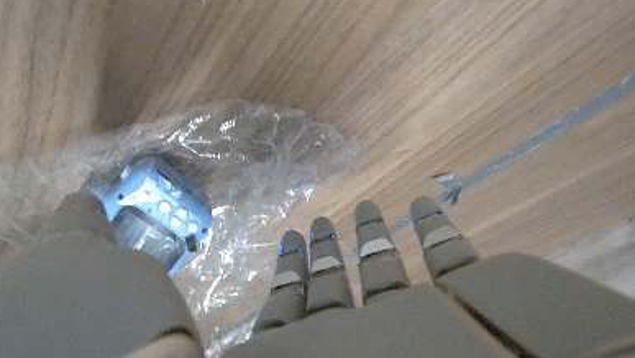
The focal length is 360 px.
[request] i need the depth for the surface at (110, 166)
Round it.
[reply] Its depth is about 18 cm.
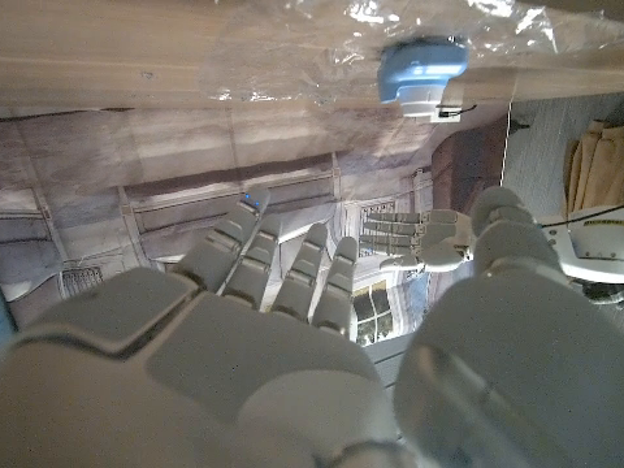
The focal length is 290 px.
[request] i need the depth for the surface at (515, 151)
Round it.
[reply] Its depth is about 200 cm.
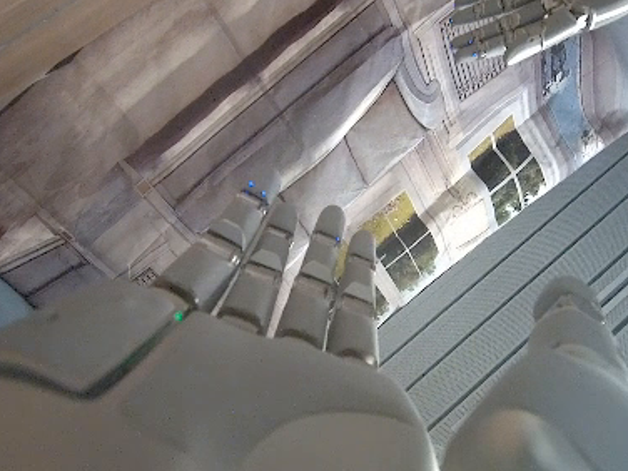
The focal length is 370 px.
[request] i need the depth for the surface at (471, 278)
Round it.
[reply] Its depth is about 190 cm.
